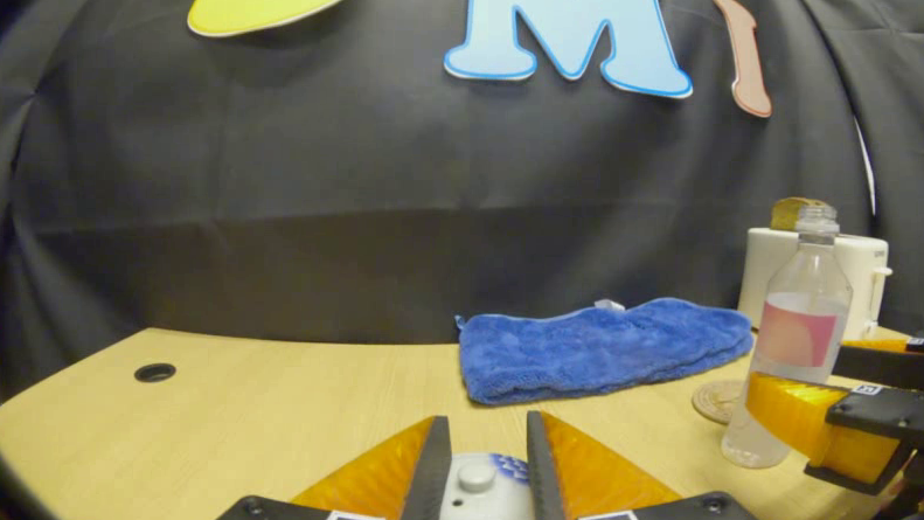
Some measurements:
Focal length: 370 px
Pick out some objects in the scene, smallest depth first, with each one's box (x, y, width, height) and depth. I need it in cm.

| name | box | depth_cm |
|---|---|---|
| round wooden coaster | [692, 380, 52, 44] | 28.1 |
| blue towel | [458, 298, 295, 106] | 39.3 |

